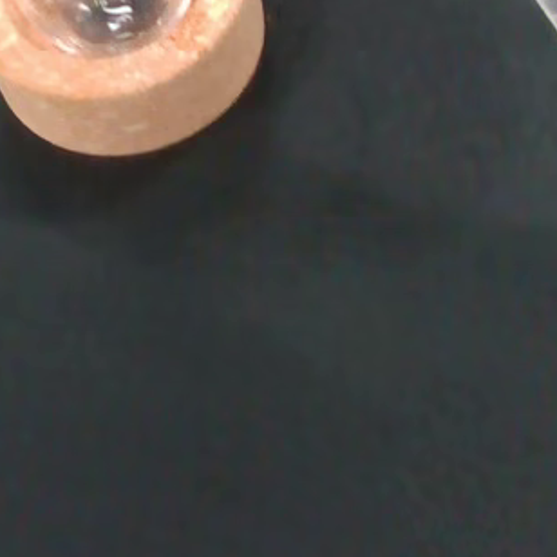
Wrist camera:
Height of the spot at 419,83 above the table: 0.0 centimetres
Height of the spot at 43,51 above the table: 3.1 centimetres
